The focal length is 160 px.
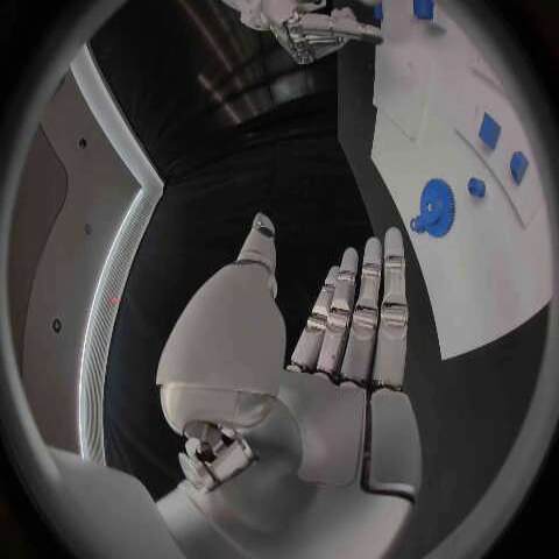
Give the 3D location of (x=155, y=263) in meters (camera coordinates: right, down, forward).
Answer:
(-1.025, -0.107, 1.065)

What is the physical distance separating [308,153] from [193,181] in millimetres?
1071

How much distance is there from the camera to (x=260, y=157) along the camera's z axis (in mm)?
1124

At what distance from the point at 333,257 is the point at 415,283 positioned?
53.3 cm

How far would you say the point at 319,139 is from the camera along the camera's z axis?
1045 millimetres

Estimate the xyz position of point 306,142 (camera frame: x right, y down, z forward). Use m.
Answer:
(0.203, -0.859, 1.060)

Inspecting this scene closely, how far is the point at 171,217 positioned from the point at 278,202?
101.7 centimetres

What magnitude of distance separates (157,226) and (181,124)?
814 millimetres

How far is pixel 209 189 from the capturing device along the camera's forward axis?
1160mm

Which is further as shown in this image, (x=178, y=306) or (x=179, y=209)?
(x=179, y=209)

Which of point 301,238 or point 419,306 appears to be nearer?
point 419,306

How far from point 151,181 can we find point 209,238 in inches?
48.05

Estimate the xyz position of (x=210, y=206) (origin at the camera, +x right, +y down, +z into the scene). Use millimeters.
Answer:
(-527, -439, 1076)

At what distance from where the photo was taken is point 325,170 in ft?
3.014

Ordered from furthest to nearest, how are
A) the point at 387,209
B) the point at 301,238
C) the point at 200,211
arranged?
the point at 200,211 > the point at 301,238 > the point at 387,209

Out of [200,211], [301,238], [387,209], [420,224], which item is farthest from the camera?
[200,211]

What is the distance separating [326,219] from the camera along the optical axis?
0.803m

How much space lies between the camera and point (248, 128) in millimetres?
1126

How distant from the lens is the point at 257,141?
1.153 m

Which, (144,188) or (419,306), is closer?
(419,306)

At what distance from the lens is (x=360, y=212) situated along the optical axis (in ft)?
2.523

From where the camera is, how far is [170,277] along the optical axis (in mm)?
962

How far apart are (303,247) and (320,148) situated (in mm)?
707
